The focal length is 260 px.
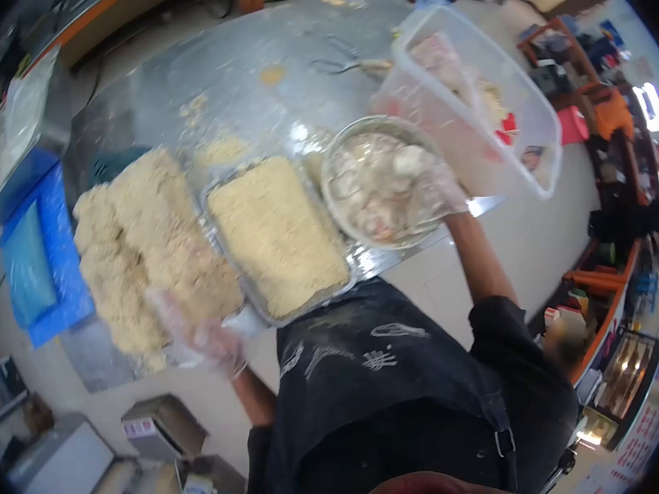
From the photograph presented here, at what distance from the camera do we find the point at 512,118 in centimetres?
44.9

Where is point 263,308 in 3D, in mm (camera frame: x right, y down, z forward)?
(-130, 122, 480)

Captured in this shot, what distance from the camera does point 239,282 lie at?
44.2 centimetres

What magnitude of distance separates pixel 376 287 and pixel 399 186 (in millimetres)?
197

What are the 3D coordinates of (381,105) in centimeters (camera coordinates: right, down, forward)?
(11.3, -30.2, 47.6)

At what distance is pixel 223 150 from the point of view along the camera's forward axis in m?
0.484

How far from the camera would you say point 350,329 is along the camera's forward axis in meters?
0.327

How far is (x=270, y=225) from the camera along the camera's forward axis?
47.8cm

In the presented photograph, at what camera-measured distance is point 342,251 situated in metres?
0.490

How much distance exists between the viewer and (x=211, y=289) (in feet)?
1.254

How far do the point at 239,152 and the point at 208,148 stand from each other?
2.83 inches

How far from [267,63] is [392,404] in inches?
27.33

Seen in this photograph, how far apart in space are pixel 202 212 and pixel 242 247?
10.4 centimetres

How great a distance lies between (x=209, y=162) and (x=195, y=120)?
118 mm

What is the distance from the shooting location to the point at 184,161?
468 millimetres

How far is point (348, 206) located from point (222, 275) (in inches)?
10.32

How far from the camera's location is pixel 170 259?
35.8cm

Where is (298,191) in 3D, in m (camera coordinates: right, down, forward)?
(-0.058, -0.105, 0.475)
